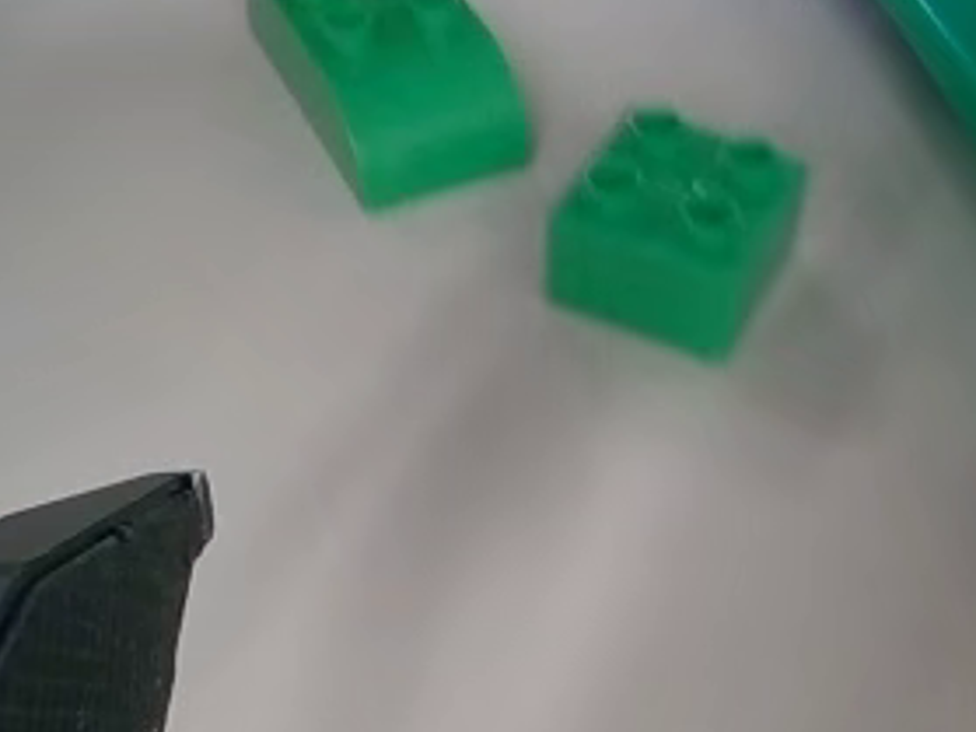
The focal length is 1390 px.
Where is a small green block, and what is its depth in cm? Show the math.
Position in the image: (673, 236)
Edge pixels: (634, 332), (708, 131)
Apparent size = √((708 − 634)² + (332 − 131)²) = 214 px
Physical size ≈ 3.5 cm
Depth = focal length × physical size / apparent size = 1390 × 3.5 / 214 = 22.7 cm
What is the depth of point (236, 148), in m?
0.254
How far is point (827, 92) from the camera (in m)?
0.267
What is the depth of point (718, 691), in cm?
18.1
